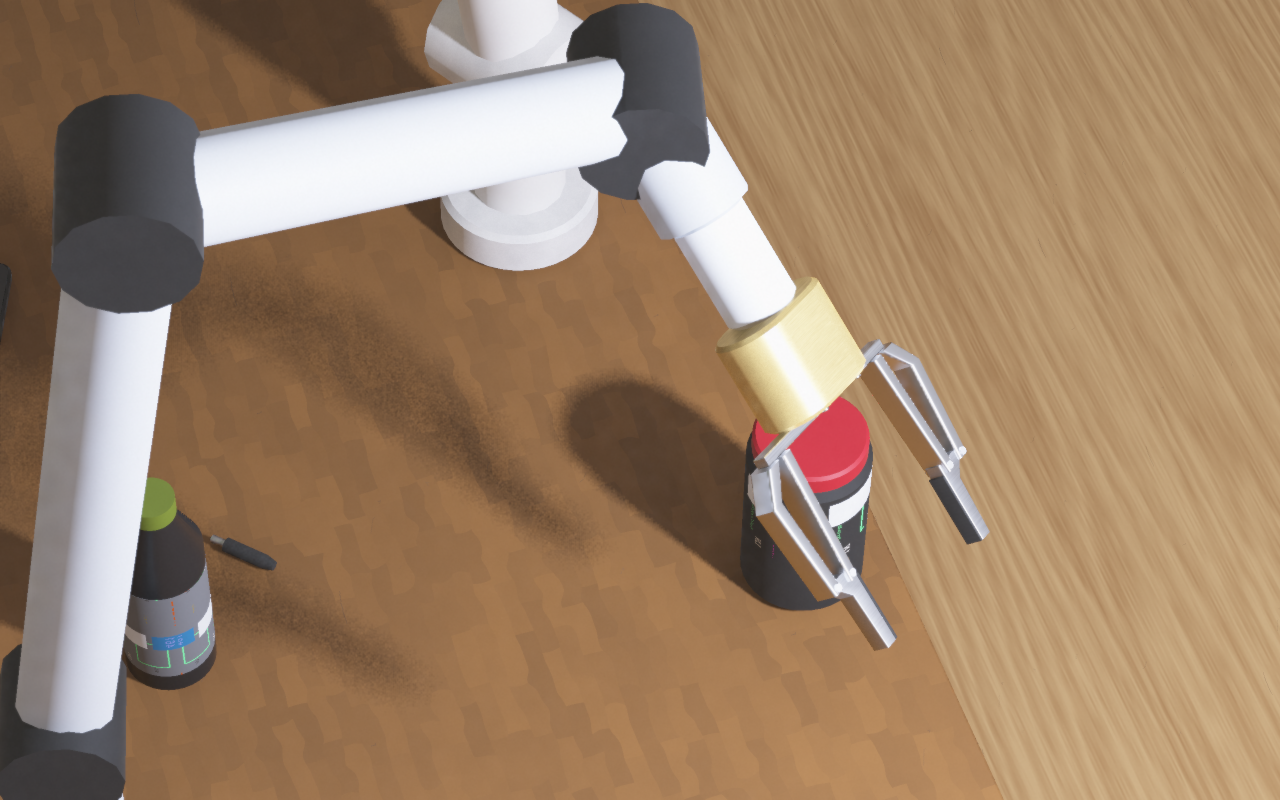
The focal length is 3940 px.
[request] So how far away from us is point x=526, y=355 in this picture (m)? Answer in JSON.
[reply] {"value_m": 2.62}
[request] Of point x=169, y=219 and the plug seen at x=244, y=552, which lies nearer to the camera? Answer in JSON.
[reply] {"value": "point x=169, y=219"}
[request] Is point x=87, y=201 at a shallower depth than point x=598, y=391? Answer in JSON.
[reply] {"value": true}
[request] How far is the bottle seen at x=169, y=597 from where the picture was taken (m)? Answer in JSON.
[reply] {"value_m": 2.37}
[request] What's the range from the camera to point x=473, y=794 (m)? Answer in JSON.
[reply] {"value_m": 2.40}
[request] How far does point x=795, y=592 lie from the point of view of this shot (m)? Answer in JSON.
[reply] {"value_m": 2.47}
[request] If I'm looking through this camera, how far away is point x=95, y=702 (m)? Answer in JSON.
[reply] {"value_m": 2.15}
